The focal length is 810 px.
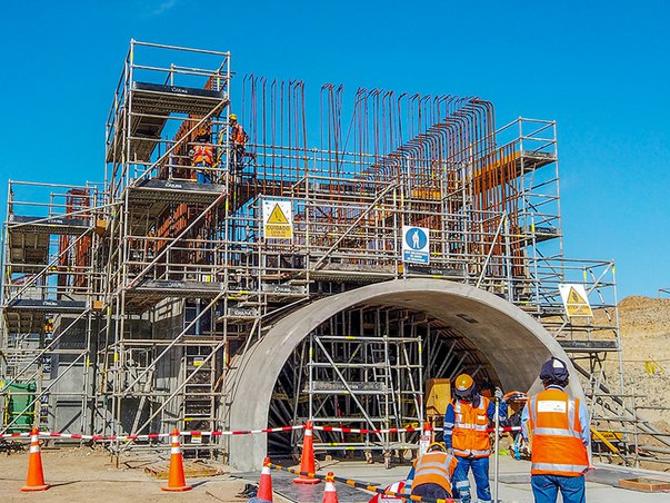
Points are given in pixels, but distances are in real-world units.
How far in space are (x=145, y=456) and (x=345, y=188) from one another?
31.0 ft

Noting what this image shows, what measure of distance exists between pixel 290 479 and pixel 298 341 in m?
2.92

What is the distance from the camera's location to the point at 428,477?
9005mm

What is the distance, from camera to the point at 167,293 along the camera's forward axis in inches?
725

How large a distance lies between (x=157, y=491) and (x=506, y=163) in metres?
14.7

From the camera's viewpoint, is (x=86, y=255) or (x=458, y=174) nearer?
(x=458, y=174)

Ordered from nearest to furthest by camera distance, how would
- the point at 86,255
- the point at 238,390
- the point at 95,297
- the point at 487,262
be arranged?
the point at 238,390 < the point at 487,262 < the point at 95,297 < the point at 86,255

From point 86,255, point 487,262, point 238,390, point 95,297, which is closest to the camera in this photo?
point 238,390

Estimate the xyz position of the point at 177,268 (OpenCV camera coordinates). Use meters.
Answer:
(-4.56, 0.50, 23.35)

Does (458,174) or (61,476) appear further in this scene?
(458,174)

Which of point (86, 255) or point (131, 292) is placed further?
point (86, 255)

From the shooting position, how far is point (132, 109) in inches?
836

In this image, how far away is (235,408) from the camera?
1658 centimetres

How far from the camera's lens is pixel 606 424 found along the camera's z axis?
901 inches

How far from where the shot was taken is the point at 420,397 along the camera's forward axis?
1904 centimetres

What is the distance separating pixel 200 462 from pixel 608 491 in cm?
816

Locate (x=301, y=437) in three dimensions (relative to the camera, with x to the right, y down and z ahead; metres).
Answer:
(-0.76, 4.25, 18.50)

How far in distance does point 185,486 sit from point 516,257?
446 inches

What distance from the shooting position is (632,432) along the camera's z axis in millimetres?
19658

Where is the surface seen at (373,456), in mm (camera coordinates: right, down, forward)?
(963, 5081, 20099)

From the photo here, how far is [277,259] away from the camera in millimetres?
21100

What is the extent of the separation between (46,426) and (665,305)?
49.6 meters

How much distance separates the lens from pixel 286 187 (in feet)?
74.3
